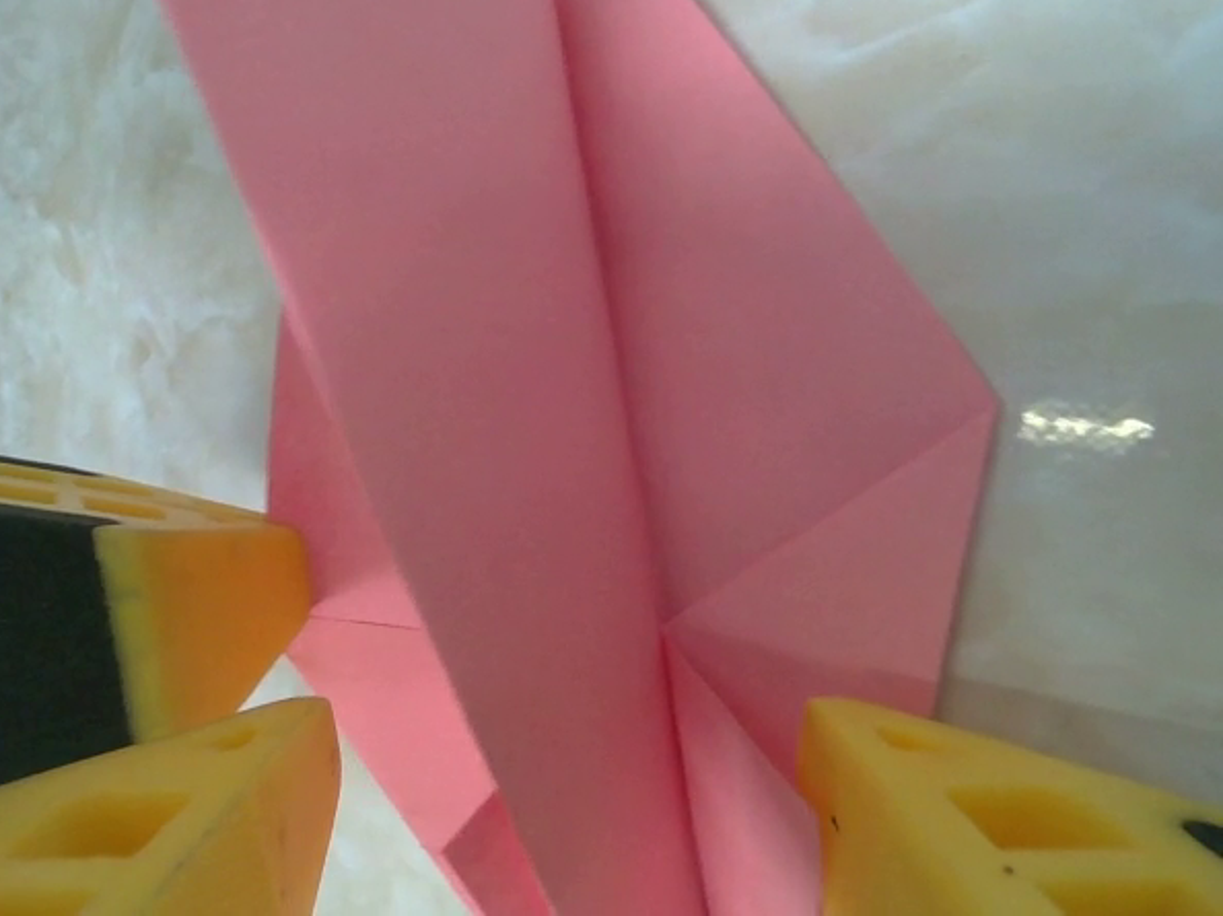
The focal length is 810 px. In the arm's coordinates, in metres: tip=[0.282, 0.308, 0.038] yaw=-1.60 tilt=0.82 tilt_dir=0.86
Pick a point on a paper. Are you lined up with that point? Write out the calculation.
Paper: at (620, 400)
Going straight down, the gripper lands at: (570, 736)
Gap right in the picture ≈ -0.010 m, after correcting for the viewing angle (in raw pixels, the point is right of the landing spot)
Gap up in the picture ≈ 0.041 m
Picture right, in the arm's axes = (cos(yaw), sin(yaw)) = (cos(-1.60), sin(-1.60)) = (-0.029, -1.000)
Picture up, in the arm's axes = (-sin(yaw), cos(yaw)) = (1.000, -0.029)
Move = gap right * picture right + gap up * picture up = -0.010 * (-0.029, -1.000) + 0.041 * (1.000, -0.029) = (0.041, 0.009) m
New position = tip + move = (0.282, 0.308) + (0.041, 0.009) = (0.323, 0.317) m
Length of the move = sqrt(0.041^2 + 0.009^2) = 0.042 m
Lined up (within 0.02 m)? 0.042 >= 0.02, so no
